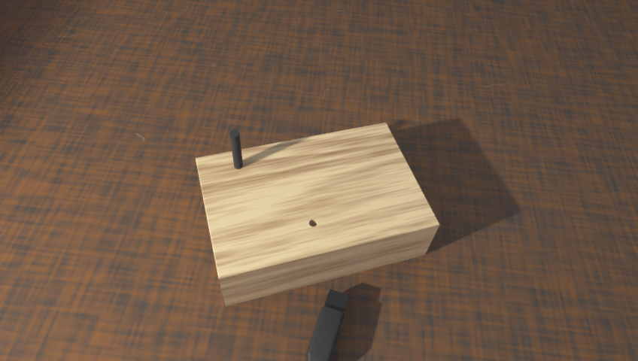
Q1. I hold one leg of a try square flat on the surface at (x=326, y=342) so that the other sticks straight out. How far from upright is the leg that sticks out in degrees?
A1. Roughly 0 degrees

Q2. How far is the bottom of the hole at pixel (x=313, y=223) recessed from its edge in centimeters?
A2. Roughly 0.5 cm

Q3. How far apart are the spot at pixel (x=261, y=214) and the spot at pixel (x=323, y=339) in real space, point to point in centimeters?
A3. Roughly 8.0 cm

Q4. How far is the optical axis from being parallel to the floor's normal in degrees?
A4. Roughly 37 degrees

